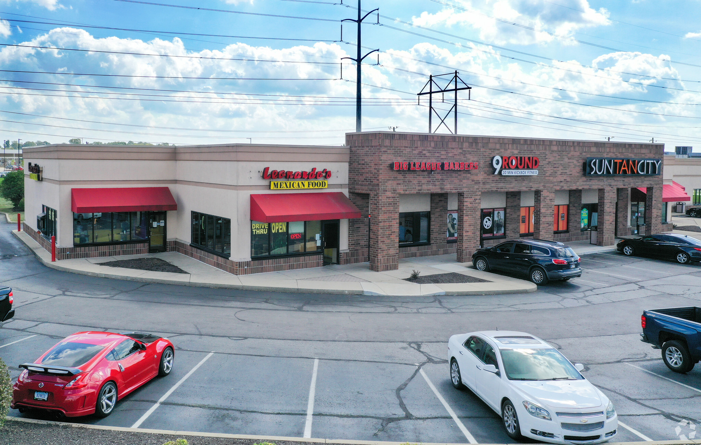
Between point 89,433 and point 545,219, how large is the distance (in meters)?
27.4

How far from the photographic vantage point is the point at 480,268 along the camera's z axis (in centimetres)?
2597

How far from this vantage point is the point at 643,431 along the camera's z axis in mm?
9672

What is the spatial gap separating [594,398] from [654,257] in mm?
24302

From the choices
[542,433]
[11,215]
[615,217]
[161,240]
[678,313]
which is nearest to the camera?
[542,433]

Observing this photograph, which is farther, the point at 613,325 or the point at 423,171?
the point at 423,171

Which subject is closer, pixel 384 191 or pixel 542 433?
pixel 542 433

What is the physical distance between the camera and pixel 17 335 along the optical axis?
14797 millimetres

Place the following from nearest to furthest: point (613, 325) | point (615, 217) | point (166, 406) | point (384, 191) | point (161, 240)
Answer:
point (166, 406), point (613, 325), point (384, 191), point (161, 240), point (615, 217)

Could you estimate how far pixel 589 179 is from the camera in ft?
108

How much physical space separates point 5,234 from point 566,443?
39.8 m

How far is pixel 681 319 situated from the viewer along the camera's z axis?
12781 millimetres

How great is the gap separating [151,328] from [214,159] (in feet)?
36.4

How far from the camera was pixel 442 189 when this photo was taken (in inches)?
1049

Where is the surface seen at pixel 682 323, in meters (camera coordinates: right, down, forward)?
(7.93, 2.41, 12.69)

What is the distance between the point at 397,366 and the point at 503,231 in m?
21.0

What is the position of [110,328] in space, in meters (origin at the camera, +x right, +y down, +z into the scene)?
(-7.06, 3.13, 15.63)

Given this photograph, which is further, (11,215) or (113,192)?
(11,215)

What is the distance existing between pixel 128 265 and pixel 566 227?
26828 mm

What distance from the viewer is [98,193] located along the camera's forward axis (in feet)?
88.7

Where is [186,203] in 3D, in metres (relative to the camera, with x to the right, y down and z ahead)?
(-8.73, -0.99, 28.16)

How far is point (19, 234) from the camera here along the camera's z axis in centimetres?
3634

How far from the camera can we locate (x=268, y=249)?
949 inches
